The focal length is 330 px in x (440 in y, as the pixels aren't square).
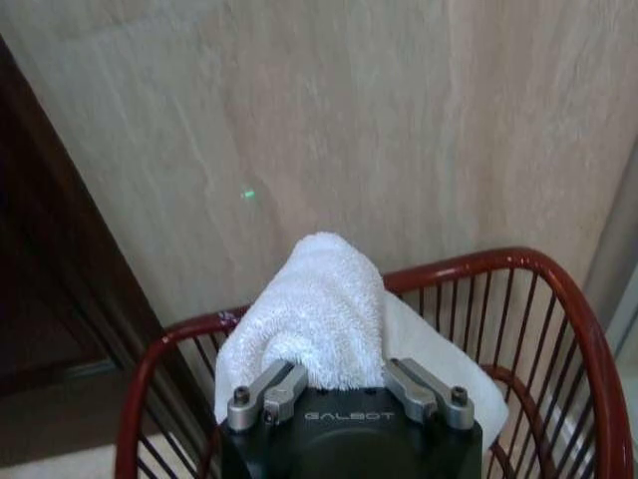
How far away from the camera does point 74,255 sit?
0.931ft

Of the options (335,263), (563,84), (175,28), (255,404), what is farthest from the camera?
(563,84)

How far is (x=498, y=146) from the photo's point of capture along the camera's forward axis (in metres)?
0.279

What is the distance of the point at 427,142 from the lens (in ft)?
0.897

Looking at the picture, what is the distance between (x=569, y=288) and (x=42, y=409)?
2.688ft

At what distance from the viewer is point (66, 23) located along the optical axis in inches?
8.57

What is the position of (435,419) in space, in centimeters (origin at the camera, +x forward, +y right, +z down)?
(12.5, 4.4, 5.1)

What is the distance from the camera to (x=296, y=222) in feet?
0.998

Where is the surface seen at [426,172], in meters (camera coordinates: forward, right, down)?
(0.286, 0.093, -0.048)

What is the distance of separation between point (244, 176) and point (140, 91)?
0.089 metres

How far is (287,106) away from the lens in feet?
0.828

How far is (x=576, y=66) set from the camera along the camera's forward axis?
9.88 inches

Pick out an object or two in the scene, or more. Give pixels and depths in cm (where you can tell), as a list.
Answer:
- towel [311,324]: 15.1 cm
- hamper [558,299]

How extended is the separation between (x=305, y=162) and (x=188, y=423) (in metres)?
0.288

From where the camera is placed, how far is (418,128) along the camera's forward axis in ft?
0.876

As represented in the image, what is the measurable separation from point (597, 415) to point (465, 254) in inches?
5.77

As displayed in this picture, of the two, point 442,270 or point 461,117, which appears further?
point 442,270
